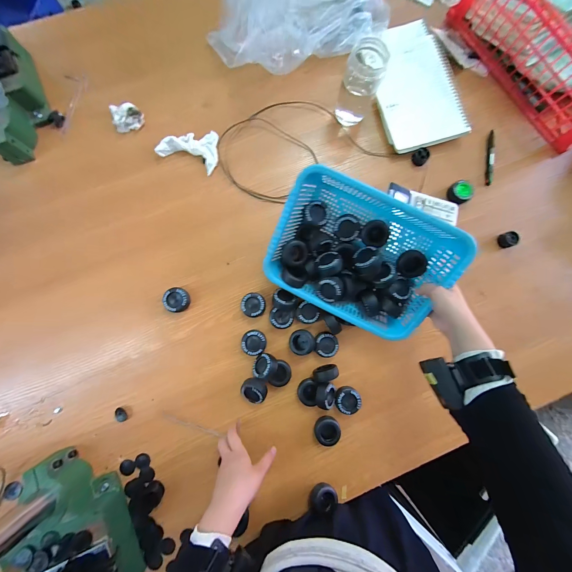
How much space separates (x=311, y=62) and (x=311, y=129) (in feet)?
0.498

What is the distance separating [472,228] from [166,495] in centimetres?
88.9

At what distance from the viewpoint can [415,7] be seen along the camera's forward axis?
635 mm

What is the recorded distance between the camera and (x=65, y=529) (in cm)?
42.4

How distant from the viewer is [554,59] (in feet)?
1.783

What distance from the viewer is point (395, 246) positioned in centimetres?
48.6

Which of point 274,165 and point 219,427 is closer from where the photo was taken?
point 219,427

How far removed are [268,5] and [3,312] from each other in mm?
861

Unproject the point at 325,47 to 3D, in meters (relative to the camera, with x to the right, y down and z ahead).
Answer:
(0.090, -0.541, 0.566)

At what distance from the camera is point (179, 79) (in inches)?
23.69

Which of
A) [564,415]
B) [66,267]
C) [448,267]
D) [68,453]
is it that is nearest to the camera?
[448,267]

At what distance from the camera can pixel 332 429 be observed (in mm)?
491

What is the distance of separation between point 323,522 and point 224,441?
200 millimetres

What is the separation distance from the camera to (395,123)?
0.572 m

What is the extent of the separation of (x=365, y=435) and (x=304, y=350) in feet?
0.758

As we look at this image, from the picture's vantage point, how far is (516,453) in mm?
303

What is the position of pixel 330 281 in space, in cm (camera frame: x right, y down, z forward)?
(8.2, -0.8, 46.2)

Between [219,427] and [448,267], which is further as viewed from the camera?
[219,427]

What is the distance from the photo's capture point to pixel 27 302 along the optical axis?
558mm

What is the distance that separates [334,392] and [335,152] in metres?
0.537

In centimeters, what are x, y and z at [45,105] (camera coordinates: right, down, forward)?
(-53.6, -40.3, 55.7)

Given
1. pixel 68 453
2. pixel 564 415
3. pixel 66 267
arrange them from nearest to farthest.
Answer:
pixel 68 453 < pixel 66 267 < pixel 564 415
